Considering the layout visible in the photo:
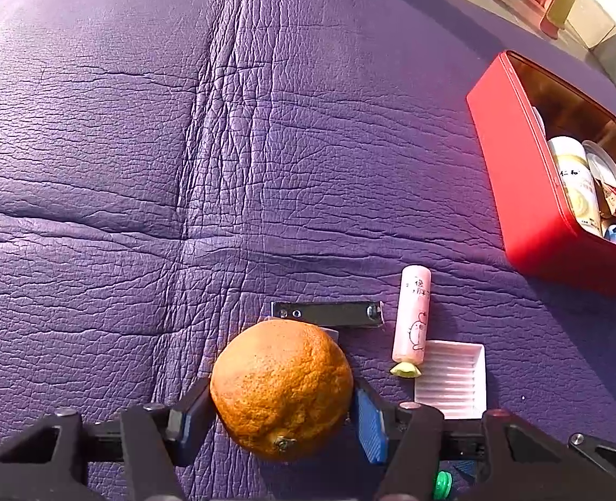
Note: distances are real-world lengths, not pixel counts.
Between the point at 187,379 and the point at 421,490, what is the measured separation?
141mm

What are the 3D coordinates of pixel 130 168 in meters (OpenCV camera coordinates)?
(-0.103, -0.050, 0.217)

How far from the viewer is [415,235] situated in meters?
0.246

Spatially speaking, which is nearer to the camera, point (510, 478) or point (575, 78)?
point (510, 478)

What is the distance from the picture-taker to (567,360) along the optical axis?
241 mm

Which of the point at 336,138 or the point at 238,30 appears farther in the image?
the point at 238,30

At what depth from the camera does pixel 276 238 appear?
0.219 m

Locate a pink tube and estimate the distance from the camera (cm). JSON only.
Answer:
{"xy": [412, 319], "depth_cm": 20.3}

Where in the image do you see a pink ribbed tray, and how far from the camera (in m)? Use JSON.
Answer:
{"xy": [450, 378], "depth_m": 0.203}

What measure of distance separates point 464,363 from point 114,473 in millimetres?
190

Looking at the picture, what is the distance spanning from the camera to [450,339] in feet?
0.727

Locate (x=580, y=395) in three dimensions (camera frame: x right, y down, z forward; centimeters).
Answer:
(20.3, 9.9, 23.2)

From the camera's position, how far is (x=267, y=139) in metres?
0.250

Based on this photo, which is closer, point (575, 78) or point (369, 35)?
point (369, 35)

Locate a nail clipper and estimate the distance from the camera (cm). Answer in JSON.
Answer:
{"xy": [326, 312], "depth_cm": 20.2}

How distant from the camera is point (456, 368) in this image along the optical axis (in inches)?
8.12

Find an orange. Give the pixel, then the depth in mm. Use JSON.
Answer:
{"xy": [280, 389], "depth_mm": 119}

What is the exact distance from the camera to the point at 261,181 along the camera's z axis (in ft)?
0.766

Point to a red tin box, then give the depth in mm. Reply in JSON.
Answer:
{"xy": [501, 173], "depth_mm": 275}

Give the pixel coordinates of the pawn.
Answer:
(443, 484)

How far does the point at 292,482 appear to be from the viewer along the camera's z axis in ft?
0.547

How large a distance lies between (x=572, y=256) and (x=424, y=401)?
0.143 metres

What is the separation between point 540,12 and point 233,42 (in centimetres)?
76.8
